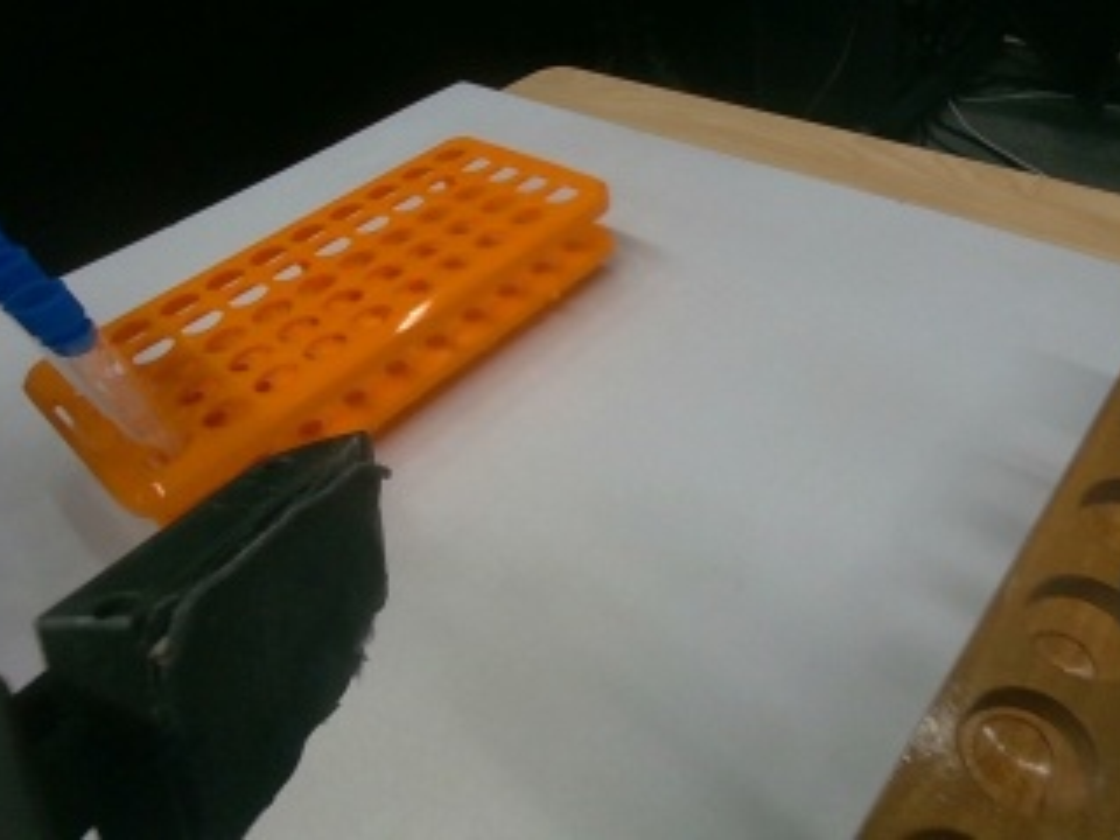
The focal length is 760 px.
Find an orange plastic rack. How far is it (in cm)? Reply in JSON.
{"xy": [285, 351], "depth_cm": 30.6}
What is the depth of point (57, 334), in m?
0.22
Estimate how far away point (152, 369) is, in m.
0.31
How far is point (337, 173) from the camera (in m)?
0.53
